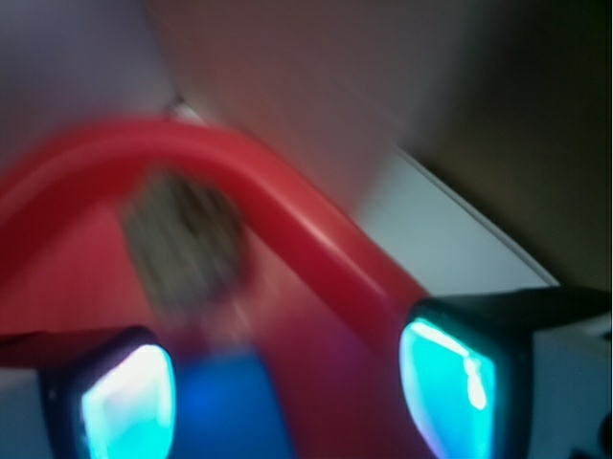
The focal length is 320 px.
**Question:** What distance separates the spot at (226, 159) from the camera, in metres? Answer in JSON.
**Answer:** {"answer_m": 0.086}

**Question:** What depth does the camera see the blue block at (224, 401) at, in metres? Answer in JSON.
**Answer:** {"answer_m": 0.082}

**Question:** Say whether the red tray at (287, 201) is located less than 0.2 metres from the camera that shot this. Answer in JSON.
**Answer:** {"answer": true}

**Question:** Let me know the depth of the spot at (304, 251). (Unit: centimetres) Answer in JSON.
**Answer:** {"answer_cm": 8.5}

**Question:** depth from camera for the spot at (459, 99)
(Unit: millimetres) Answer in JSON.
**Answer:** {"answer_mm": 85}

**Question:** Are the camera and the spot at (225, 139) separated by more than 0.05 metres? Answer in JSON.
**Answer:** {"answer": true}

